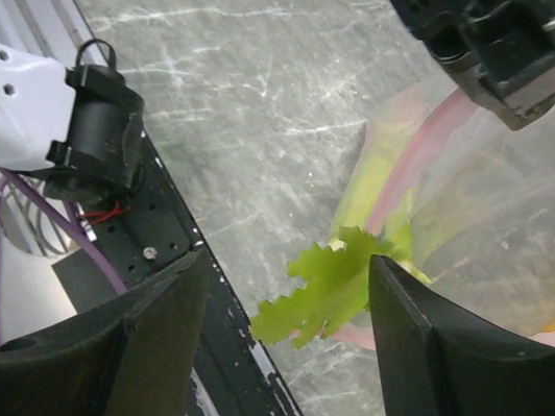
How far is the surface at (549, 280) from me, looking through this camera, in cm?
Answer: 43.7
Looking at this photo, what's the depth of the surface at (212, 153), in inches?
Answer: 17.4
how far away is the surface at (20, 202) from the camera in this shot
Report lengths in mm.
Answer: 418
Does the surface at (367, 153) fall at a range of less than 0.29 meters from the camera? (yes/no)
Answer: no
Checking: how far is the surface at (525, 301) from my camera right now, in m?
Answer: 0.432
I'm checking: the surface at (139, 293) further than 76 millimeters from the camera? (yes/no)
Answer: yes
